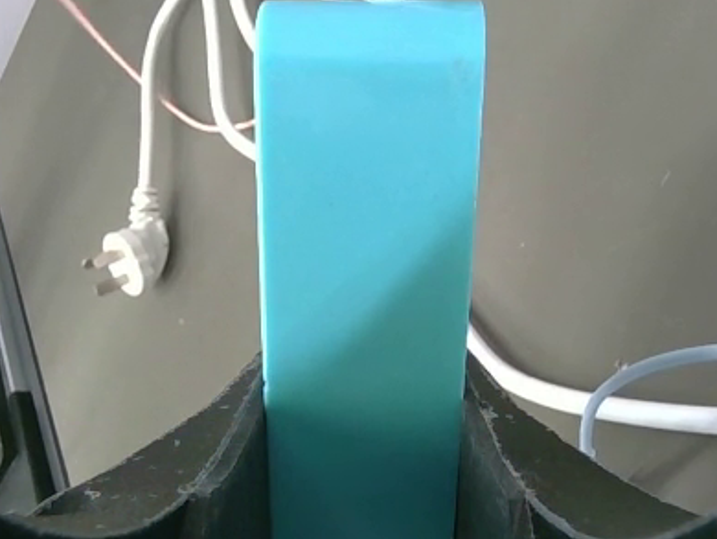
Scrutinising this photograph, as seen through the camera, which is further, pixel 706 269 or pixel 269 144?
pixel 706 269

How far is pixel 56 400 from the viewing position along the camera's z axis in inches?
18.56

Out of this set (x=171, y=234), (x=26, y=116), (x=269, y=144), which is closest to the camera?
(x=269, y=144)

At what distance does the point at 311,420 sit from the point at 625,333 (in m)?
0.132

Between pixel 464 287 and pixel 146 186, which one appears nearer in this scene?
pixel 464 287

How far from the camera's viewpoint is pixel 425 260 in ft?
0.330

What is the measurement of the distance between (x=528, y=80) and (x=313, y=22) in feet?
0.560

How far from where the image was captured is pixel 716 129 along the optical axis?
0.199 metres

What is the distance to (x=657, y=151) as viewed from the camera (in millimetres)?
211

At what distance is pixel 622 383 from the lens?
20.7 centimetres

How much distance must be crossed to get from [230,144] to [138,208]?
0.065 m

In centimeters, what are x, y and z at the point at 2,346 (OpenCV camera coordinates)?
(-25.3, 5.5, 52.0)

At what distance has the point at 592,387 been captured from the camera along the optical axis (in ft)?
0.701

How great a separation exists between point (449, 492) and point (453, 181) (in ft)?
0.159

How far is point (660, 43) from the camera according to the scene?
8.49 inches

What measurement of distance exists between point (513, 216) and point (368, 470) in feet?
0.496

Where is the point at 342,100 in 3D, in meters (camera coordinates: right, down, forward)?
(-0.002, -0.022, 0.095)

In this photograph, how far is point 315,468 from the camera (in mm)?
111

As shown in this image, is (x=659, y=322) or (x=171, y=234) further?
(x=171, y=234)

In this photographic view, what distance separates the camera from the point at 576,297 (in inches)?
8.76

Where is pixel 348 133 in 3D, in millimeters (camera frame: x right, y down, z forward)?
(-1, -18, 96)

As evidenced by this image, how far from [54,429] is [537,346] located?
0.357m

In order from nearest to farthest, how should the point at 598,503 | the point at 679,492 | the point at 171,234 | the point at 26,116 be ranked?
the point at 598,503 → the point at 679,492 → the point at 171,234 → the point at 26,116
